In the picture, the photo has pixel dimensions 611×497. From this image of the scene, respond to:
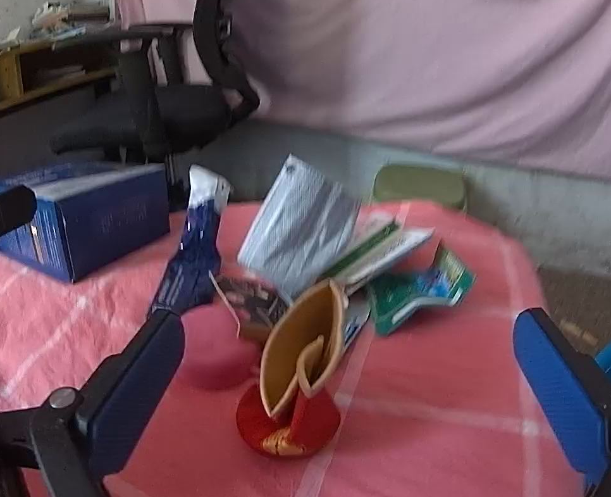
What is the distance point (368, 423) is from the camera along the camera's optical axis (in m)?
0.19

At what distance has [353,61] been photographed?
95.2cm

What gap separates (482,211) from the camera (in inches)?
42.25

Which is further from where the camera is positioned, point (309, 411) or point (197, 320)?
point (197, 320)

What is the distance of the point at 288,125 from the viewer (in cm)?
113.7

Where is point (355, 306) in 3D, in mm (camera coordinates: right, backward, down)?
(35, -273, 42)

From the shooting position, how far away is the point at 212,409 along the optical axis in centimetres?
19.8

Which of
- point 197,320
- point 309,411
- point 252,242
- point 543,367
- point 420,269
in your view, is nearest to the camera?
point 543,367

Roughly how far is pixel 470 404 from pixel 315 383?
10.1cm

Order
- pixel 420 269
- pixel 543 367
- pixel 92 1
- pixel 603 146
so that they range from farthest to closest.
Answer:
pixel 92 1 > pixel 603 146 > pixel 420 269 > pixel 543 367

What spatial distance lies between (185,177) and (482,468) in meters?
1.47

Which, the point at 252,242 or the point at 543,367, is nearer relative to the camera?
the point at 543,367

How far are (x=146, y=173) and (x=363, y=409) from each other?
11.59 inches

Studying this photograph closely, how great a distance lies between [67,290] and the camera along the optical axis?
28.2cm

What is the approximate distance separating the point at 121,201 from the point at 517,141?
0.94m

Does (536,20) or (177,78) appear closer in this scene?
(536,20)

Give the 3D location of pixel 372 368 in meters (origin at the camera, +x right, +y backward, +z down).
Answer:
(0.039, -0.222, 0.072)

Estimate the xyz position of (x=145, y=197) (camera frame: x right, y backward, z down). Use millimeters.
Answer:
(-160, -362, -47)

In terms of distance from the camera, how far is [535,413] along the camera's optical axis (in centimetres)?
17.6

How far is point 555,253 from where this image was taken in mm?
1039

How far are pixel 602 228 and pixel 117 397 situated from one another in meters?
1.27

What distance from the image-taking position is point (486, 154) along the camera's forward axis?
37.26 inches

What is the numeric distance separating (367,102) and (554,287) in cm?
78.9
